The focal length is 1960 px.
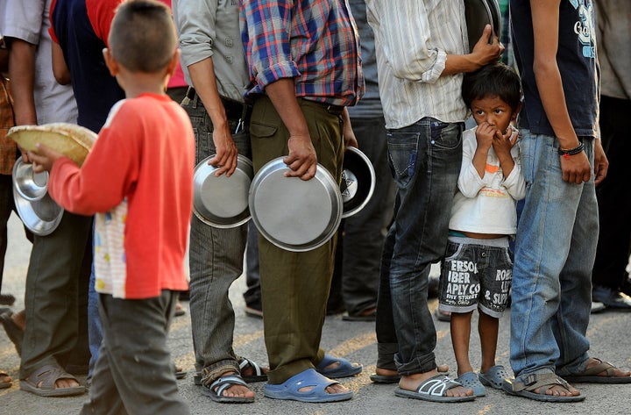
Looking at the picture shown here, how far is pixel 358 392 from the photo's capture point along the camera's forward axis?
8477 millimetres

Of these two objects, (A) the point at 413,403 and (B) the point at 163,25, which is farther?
(A) the point at 413,403

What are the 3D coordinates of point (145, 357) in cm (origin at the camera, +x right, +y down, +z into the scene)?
(-50, 44, 576)

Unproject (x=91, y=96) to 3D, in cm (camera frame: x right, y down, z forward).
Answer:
(-96, -47, 836)

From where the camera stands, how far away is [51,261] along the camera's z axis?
865cm

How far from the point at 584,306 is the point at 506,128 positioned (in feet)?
2.97

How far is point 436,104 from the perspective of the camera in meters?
7.87

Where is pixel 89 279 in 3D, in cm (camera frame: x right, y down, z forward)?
(-105, 33, 908)

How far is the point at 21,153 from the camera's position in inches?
341

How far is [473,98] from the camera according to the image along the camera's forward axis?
802 centimetres

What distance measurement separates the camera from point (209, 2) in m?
8.13

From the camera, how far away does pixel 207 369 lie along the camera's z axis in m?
8.48

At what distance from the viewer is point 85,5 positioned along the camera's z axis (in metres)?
8.19

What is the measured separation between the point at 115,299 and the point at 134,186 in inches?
14.1

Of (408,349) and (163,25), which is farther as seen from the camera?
(408,349)

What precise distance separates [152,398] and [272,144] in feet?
8.18

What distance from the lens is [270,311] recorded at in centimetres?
830

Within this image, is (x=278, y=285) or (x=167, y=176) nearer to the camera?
(x=167, y=176)

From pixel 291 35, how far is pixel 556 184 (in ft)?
4.04

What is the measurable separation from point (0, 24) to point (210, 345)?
67.1 inches

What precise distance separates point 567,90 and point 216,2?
1.51 meters
